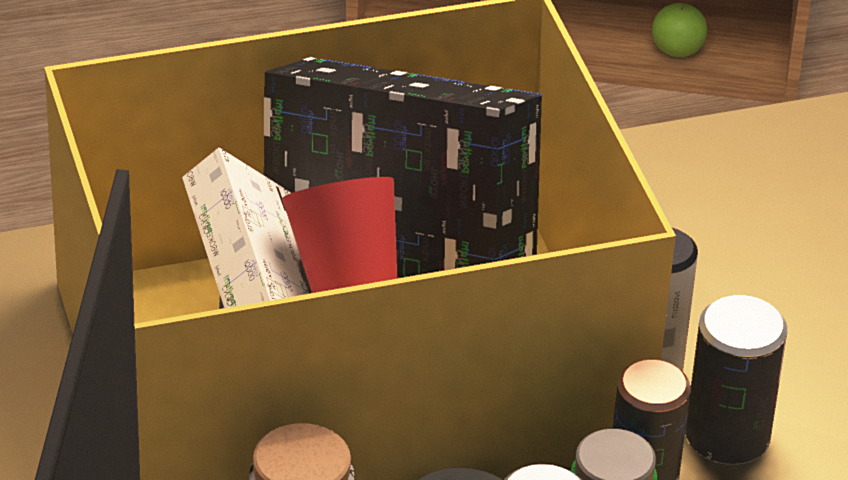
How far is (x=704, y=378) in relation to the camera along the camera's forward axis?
2307mm

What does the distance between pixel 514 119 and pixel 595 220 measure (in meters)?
0.165

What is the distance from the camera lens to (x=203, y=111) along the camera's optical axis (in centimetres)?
240.3

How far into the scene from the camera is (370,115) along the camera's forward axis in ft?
7.522

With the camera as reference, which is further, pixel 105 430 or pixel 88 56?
pixel 88 56

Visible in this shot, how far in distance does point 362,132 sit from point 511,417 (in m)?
0.239

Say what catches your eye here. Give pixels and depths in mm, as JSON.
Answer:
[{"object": "can", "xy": [735, 379], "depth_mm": 2289}, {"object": "box", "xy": [419, 143], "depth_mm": 2275}]

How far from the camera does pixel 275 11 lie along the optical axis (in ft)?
13.644

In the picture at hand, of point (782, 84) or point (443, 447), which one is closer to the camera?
point (443, 447)

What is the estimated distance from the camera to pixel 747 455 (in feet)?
7.692

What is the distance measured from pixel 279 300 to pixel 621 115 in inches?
75.31

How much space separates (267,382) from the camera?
7.198 feet

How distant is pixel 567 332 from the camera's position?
2.249m

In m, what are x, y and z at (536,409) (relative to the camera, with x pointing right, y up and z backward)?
(0.084, -0.126, -2.293)

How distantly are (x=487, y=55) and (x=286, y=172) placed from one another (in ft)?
0.686

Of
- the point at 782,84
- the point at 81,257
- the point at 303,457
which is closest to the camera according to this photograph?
the point at 303,457

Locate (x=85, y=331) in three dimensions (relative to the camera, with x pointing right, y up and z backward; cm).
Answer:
(-19.9, -5.4, -181.2)

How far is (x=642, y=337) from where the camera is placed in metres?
2.275
